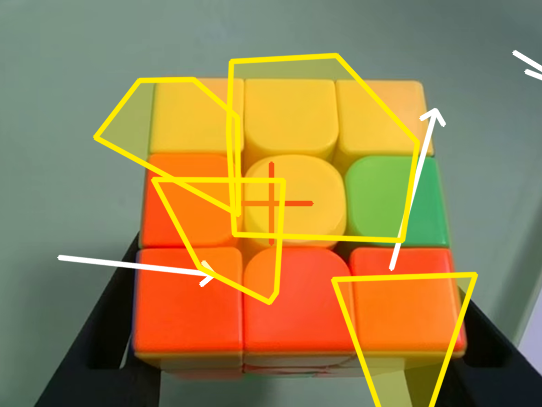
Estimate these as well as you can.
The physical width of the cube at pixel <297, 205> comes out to two centimetres.
